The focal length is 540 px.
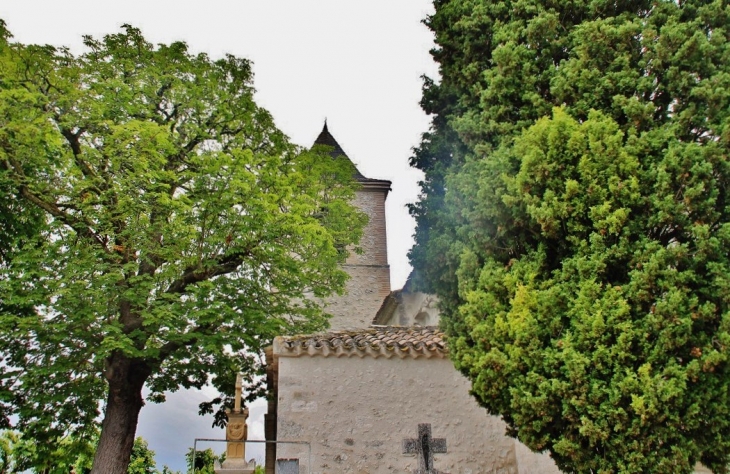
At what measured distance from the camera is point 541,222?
18.2 ft

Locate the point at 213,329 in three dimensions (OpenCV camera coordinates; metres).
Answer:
(-2.97, 1.81, 10.49)

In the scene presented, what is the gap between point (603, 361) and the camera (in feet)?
16.1

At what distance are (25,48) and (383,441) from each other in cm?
924

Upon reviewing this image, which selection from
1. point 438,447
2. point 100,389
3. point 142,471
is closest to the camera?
point 438,447

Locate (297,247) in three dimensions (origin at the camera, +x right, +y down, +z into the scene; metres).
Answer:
(-1.36, 0.21, 10.80)

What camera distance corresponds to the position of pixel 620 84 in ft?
18.7

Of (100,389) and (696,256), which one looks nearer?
(696,256)

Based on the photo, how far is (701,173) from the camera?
4.90m

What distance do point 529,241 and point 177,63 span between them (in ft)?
27.4

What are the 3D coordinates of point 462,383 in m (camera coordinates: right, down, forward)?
(1.51, 2.27, 8.30)

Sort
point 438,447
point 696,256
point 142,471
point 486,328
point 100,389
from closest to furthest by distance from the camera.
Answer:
point 696,256 < point 486,328 < point 438,447 < point 100,389 < point 142,471

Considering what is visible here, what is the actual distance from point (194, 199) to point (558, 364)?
724cm

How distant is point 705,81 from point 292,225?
21.4 ft

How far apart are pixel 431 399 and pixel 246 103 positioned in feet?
23.6

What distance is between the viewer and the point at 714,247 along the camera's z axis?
15.5ft

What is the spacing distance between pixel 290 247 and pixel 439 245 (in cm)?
439

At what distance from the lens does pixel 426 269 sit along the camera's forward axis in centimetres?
715

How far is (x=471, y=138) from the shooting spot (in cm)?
692

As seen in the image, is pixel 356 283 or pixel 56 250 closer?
pixel 56 250

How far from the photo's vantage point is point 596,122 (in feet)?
18.0

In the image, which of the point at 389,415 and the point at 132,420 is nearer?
the point at 389,415

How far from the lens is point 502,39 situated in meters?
6.72
